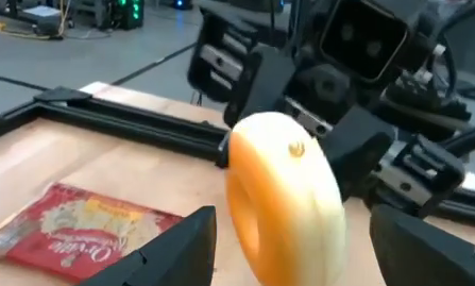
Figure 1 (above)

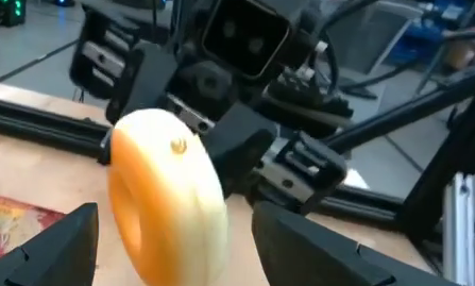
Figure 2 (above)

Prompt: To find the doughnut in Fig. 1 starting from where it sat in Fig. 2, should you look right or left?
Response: Right.

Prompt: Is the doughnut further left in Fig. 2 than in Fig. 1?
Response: Yes.

